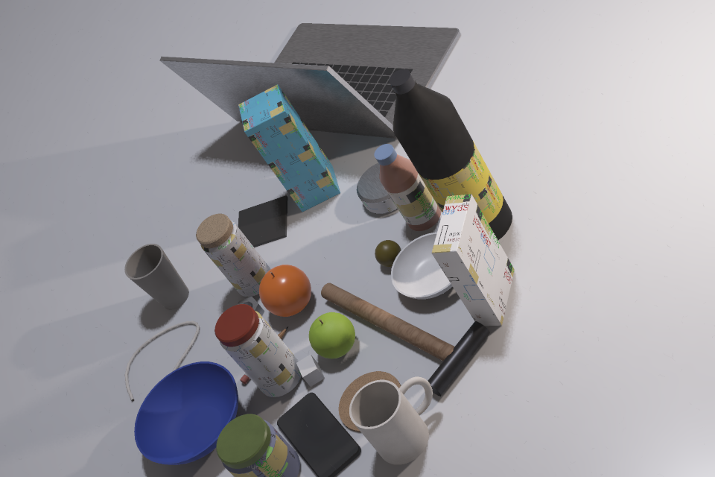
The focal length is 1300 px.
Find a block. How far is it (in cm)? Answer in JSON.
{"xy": [310, 370], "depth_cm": 183.8}
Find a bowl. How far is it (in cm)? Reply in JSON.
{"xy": [419, 270], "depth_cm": 189.7}
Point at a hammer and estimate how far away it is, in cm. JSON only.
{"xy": [415, 335], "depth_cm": 179.5}
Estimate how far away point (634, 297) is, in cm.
170.8
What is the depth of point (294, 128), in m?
1.975
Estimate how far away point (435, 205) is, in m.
1.941
